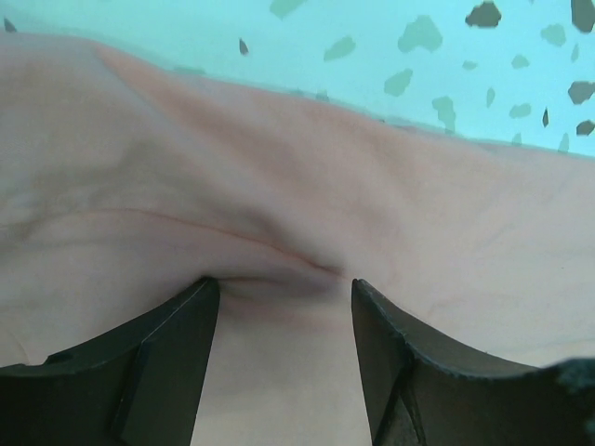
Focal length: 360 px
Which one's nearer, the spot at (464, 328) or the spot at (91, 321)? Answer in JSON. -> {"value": "spot at (91, 321)"}
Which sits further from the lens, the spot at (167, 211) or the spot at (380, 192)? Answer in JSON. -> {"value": "spot at (380, 192)"}
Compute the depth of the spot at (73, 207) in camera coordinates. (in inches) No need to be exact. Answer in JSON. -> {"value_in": 5}
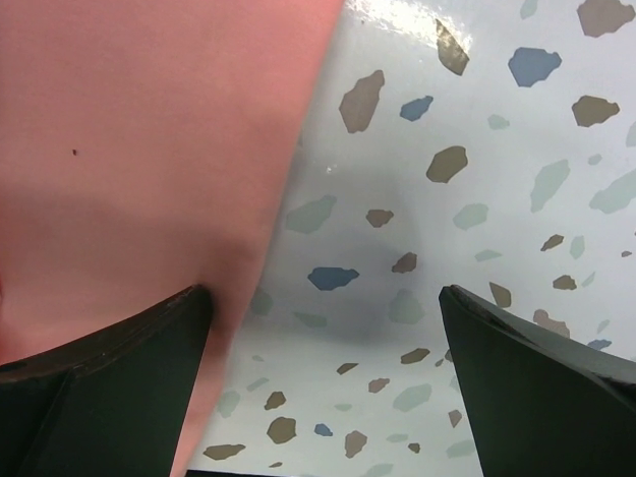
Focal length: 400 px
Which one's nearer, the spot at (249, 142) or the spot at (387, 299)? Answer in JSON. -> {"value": "spot at (249, 142)"}
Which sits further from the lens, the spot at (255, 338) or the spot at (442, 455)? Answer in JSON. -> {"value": "spot at (442, 455)"}
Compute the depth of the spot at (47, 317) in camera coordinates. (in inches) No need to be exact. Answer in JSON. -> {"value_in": 6}
